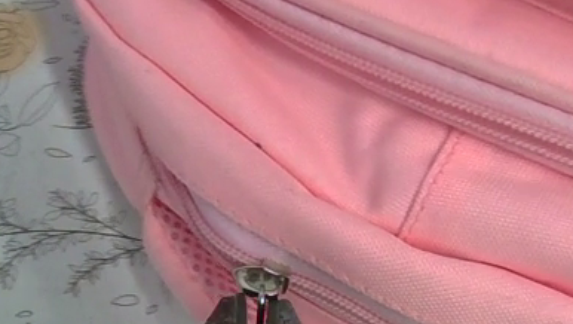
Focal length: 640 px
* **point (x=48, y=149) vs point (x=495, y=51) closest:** Point (x=495, y=51)
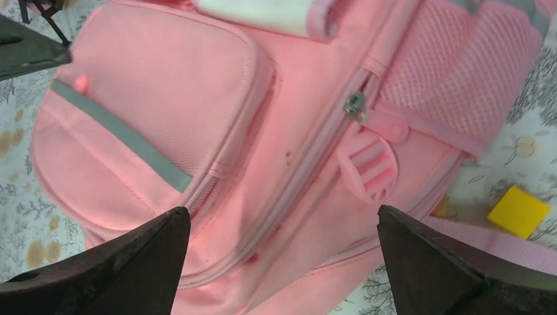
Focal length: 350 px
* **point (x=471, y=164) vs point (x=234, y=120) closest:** Point (x=234, y=120)
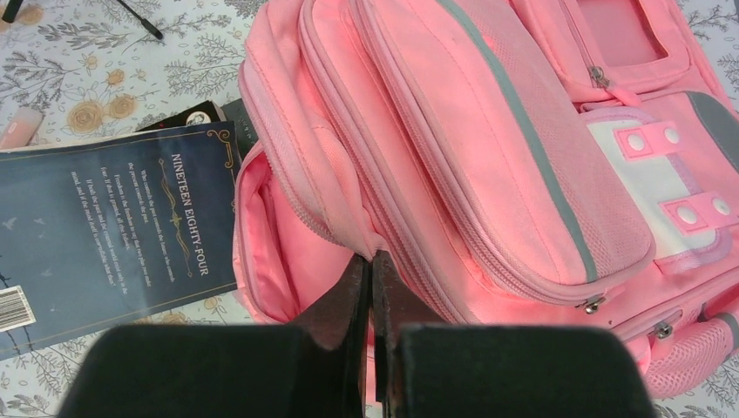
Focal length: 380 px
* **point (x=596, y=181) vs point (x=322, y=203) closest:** Point (x=322, y=203)
